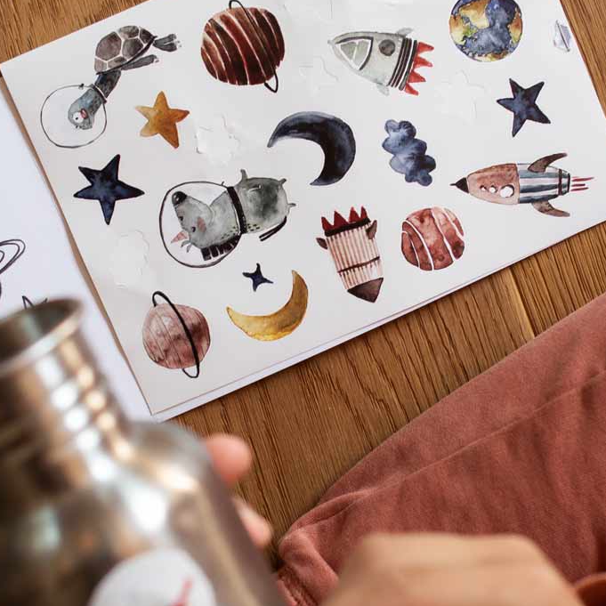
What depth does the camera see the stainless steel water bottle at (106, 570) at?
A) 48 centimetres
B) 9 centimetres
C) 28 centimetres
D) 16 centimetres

C

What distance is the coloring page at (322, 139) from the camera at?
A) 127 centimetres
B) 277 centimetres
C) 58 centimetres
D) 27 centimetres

C

